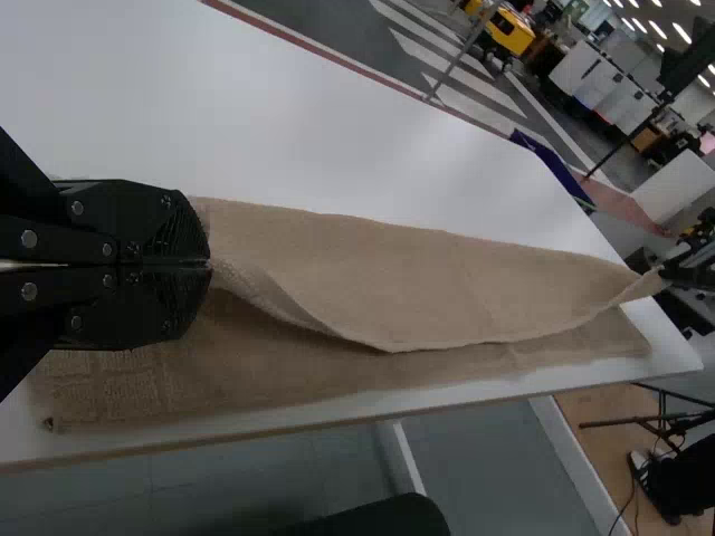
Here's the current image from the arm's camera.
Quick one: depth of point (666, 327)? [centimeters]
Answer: About 78.3 centimeters.
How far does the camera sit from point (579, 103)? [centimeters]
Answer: About 827.9 centimeters.
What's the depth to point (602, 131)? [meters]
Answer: About 8.694 meters.
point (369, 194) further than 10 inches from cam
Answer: Yes.
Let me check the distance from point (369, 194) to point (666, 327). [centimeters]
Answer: About 63.3 centimeters.
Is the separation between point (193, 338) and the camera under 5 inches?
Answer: No.
